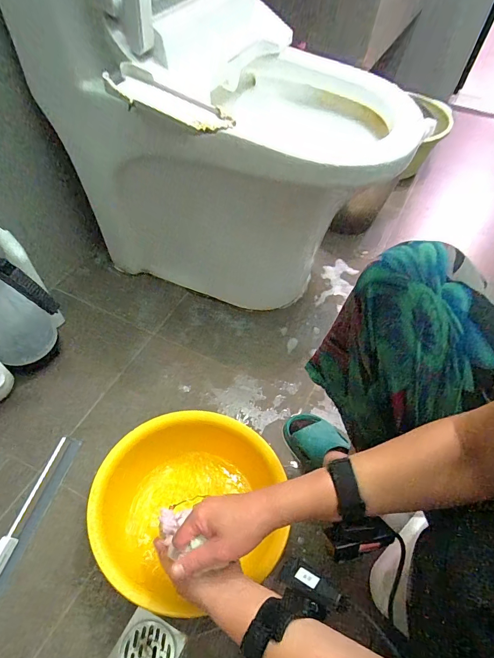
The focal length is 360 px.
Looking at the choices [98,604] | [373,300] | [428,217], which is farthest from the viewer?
[428,217]

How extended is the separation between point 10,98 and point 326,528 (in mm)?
908

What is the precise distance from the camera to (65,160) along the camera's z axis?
0.83 metres

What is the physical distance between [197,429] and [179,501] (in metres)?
0.15

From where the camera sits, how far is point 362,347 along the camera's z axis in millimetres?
441

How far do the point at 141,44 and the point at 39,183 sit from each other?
390mm

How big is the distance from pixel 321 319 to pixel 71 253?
0.65 meters

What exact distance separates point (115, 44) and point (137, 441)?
60.1 cm

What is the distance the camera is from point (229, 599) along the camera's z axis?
32.0cm

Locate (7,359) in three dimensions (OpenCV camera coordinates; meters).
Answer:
(-0.491, 0.071, 0.702)

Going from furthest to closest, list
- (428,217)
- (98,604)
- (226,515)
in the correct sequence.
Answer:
(428,217) → (98,604) → (226,515)

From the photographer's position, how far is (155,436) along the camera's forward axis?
0.57 metres

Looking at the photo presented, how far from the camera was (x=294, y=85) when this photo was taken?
86.5cm

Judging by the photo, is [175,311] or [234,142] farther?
[175,311]

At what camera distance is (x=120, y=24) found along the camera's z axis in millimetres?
624

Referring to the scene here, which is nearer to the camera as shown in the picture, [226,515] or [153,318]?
[226,515]

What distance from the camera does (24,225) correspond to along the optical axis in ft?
2.83

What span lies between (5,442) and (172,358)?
38.4 cm

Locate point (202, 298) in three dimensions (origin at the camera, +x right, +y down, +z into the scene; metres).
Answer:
(-0.114, -0.056, 0.924)

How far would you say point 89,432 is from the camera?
2.196 feet

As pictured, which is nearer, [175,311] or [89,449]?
[89,449]

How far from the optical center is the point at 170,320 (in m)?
0.89

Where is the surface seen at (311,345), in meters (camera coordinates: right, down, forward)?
(0.152, 0.058, 0.888)
